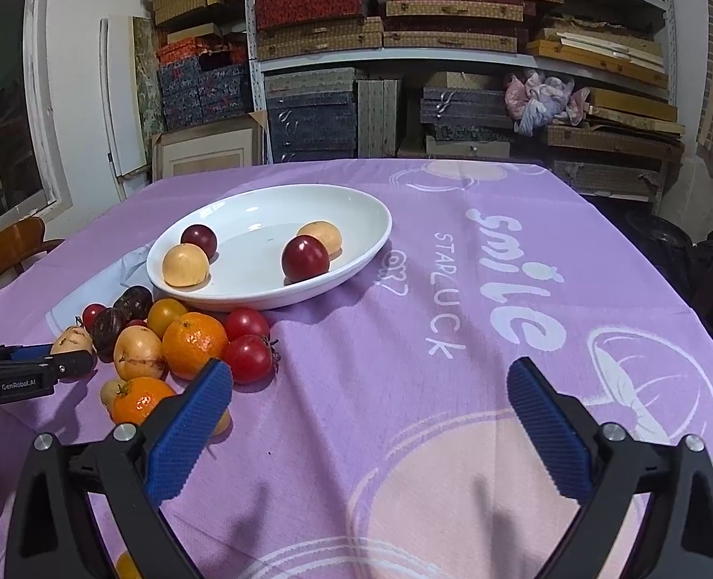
In terms of distance to the camera, which is greater: the surface at x=310, y=263 or the surface at x=272, y=505?
1: the surface at x=272, y=505 2: the surface at x=310, y=263
2
What's the camera depth reading for the surface at x=640, y=165?
1: 53 cm 2: 28 cm 3: 186 cm 4: 100 cm
4
the camera and the surface at x=284, y=188 less than 20 cm apart?
1: Yes 2: No
2
Looking at this photo, what's the depth of the surface at x=614, y=201?
1: 29 cm 2: 110 cm 3: 57 cm
2
i need the depth for the surface at x=395, y=146
1: 290 cm 2: 133 cm
2
What distance separates the surface at x=614, y=201 from the surface at x=272, y=505?
1: 528 cm 2: 158 cm 3: 964 cm 4: 289 cm
2
I need to know if the surface at x=553, y=491 is closer than 9 cm to the camera.
1: Yes 2: No
2
